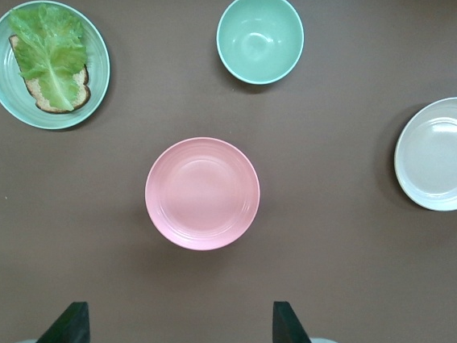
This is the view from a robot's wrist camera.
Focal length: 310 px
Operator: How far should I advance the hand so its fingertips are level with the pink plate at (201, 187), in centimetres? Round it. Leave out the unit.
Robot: 40
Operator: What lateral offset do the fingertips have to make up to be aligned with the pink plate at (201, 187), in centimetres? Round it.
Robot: 1 to the right
